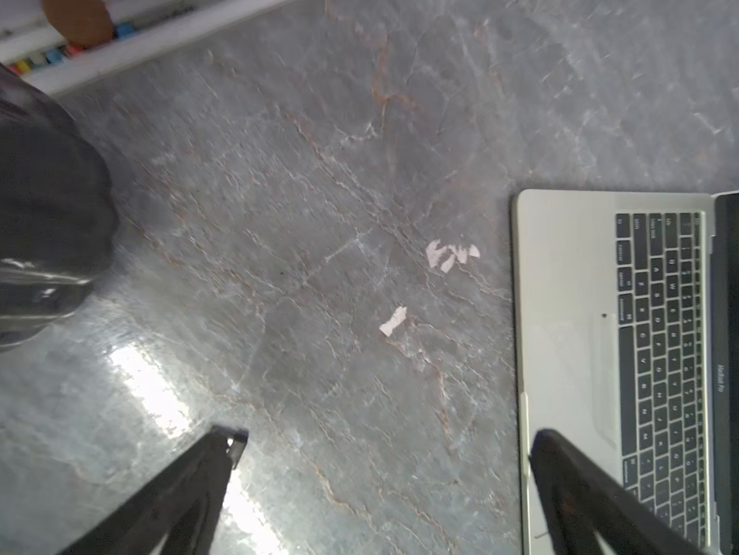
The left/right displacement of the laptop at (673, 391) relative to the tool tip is 25.0 cm to the right.
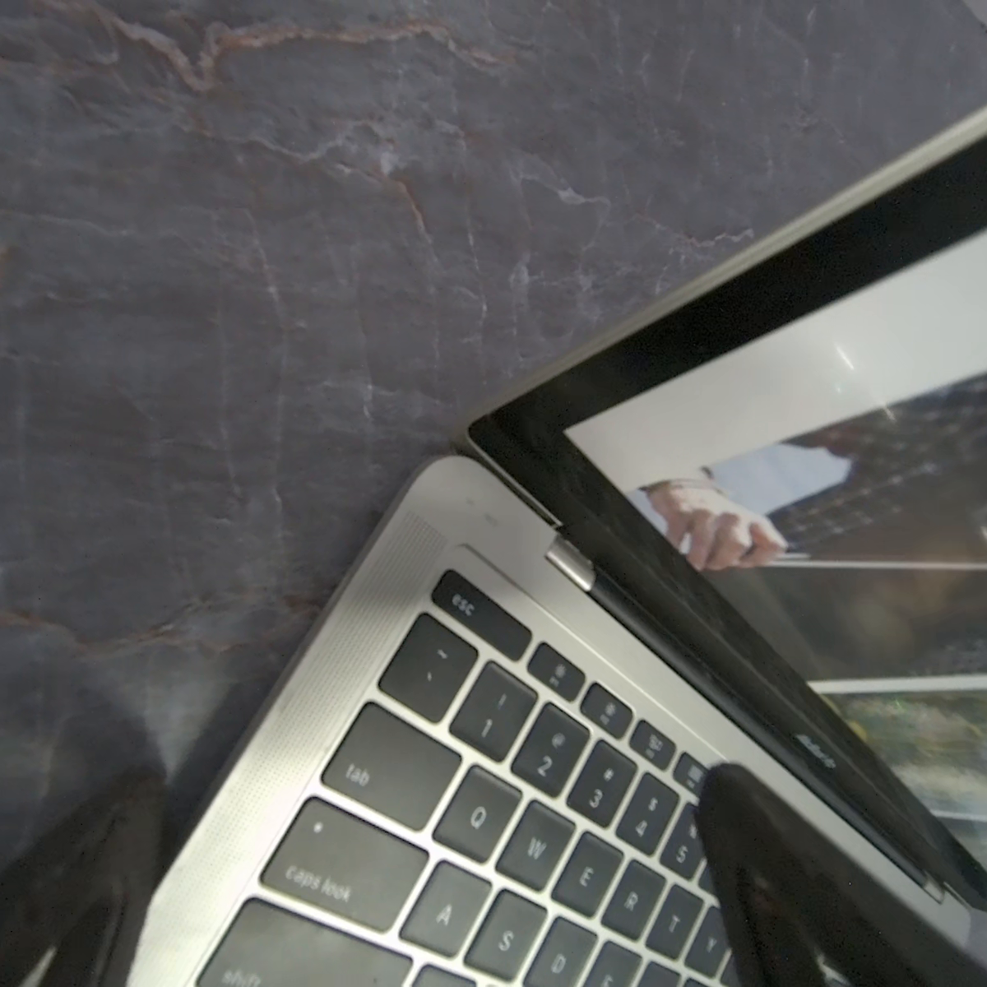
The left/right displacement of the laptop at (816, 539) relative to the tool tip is 7.1 cm to the right.
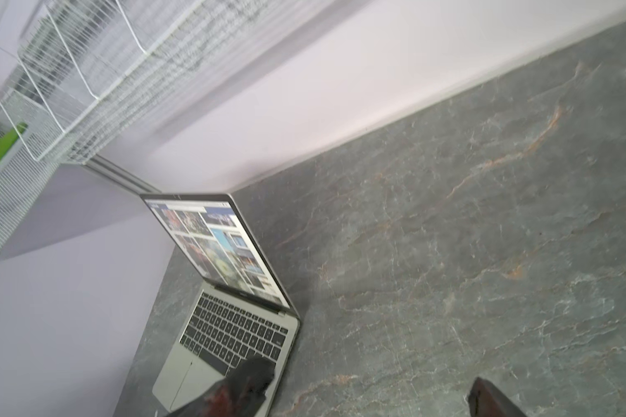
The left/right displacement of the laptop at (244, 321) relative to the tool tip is 18.9 cm to the left.
